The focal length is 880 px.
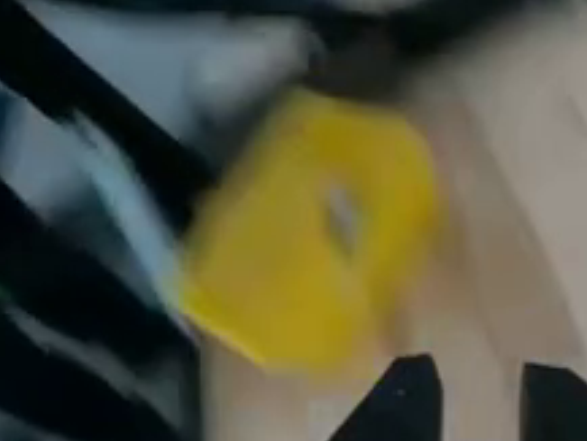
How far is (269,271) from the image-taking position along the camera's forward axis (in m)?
0.57

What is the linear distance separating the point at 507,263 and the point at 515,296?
2.3 cm

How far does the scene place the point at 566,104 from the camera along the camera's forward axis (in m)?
0.51

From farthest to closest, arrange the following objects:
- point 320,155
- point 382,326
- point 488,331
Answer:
1. point 320,155
2. point 382,326
3. point 488,331

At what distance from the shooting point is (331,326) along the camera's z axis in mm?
483

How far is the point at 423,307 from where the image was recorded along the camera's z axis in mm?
492

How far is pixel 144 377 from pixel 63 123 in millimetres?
1264

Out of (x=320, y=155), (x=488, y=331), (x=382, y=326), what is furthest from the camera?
(x=320, y=155)

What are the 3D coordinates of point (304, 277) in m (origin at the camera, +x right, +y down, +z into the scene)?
(0.009, 0.036, 0.559)

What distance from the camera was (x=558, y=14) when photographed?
0.55 meters

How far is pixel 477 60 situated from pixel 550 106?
0.08m

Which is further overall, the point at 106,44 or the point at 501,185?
the point at 106,44

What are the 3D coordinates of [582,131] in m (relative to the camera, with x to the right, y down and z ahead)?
(0.166, -0.051, 0.487)

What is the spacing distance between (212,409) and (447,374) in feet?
0.54

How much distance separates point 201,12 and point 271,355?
0.22m

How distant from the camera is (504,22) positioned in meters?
0.57

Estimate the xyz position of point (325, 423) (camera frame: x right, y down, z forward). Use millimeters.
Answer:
(19, 114, 490)

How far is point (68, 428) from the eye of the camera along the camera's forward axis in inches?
63.36

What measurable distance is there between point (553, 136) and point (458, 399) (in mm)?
165

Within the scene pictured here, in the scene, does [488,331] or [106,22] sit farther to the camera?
[106,22]

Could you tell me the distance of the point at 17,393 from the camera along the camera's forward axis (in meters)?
1.54

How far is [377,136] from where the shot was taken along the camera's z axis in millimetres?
517

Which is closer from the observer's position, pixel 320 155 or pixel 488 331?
pixel 488 331
